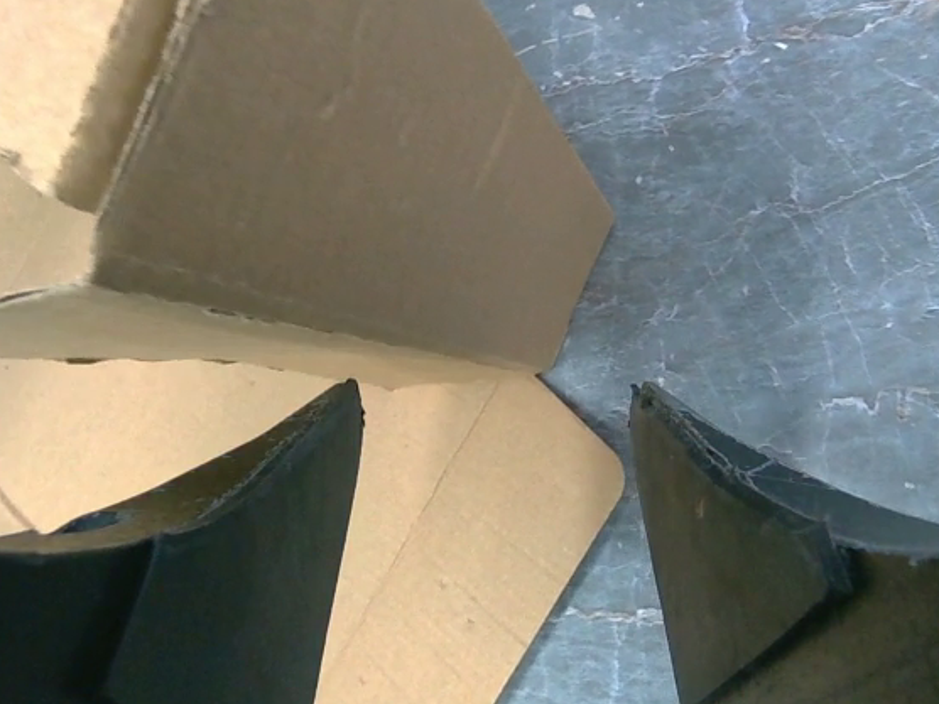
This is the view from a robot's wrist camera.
- sideways offset the cardboard at 326,174 vs gripper
- Left: 25 mm.
- Which way is the box at 267,166, left or right of the gripper jaws?
- Left.
